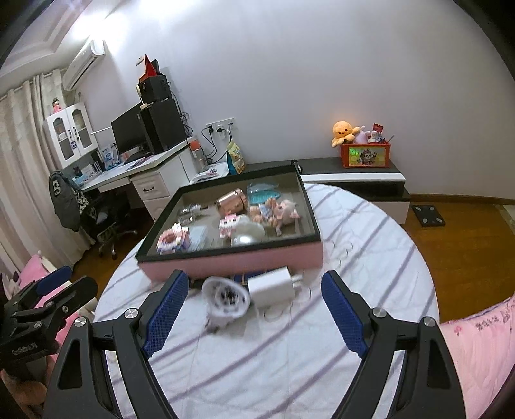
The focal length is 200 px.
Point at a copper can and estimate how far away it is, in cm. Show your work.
Position in the image: (235, 202)
Edges: (217, 207), (246, 198)
Span in pixels = sqrt((246 - 217)**2 + (207 - 198)**2) = 30 px
Real span ~ 5.8 cm
Distance = focal length * real span / span in pixels = 200 * 5.8 / 30 = 38.7 cm
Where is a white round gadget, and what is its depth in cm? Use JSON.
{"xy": [228, 300], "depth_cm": 21.6}
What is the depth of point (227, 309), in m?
0.21
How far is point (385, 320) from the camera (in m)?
0.06
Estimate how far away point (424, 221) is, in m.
1.08
